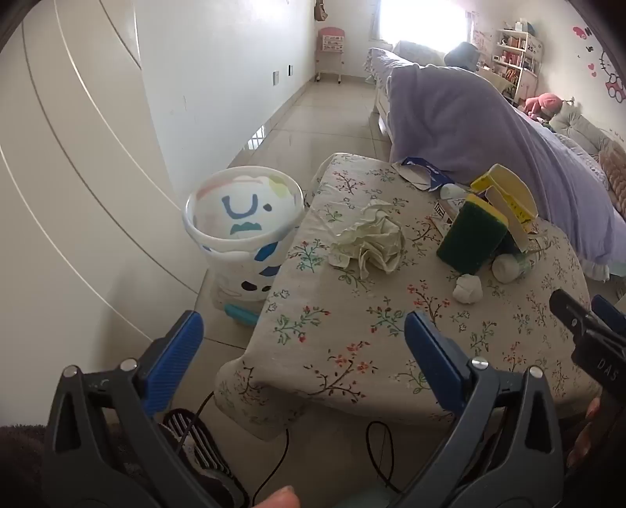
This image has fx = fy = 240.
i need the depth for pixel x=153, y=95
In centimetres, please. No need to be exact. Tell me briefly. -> Pixel x=153, y=95 sits 39 centimetres from the camera.
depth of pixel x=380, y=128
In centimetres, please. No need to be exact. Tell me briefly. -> Pixel x=380, y=128 has a depth from the camera of 135 centimetres.
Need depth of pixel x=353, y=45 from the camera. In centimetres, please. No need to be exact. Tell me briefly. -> Pixel x=353, y=45 sits 209 centimetres from the camera.
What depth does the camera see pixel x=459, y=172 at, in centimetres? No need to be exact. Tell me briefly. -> The distance between the lens and pixel x=459, y=172 is 37 centimetres.
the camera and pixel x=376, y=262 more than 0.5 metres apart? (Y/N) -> N
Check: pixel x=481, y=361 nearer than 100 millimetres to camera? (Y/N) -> Y
